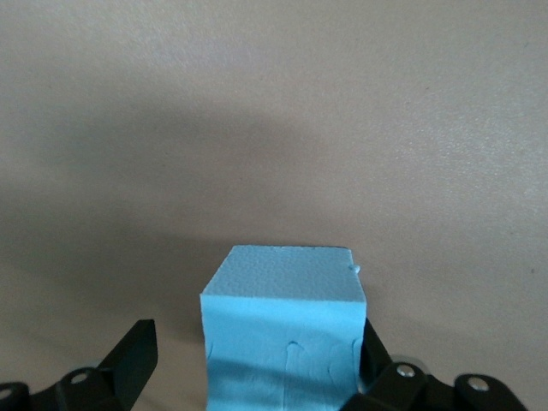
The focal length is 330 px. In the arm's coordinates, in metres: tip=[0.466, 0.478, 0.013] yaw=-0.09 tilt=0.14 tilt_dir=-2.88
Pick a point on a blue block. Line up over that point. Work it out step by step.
Blue block: at (282, 334)
Spot straight below the gripper: (254, 327)
Error right in the picture ≈ 0.019 m
Error up in the picture ≈ 0.022 m (measured in the arm's xy plane; from this camera angle, the point appears below the landing spot)
Picture right, in the arm's axes = (cos(yaw), sin(yaw)) = (cos(-0.09), sin(-0.09)) = (0.996, -0.090)
Picture up, in the arm's axes = (-sin(yaw), cos(yaw)) = (0.090, 0.996)
Move = error right · picture right + error up · picture up = 0.019 · (0.996, -0.090) + 0.022 · (0.090, 0.996) = (0.021, 0.020) m
Goal = tip + move = (0.466, 0.478) + (0.021, 0.020) = (0.487, 0.498) m
Length of the move = √(0.021² + 0.020²) = 0.029 m
Lined up before moving (within 0.02 m)? 0.029 ≥ 0.02, so no
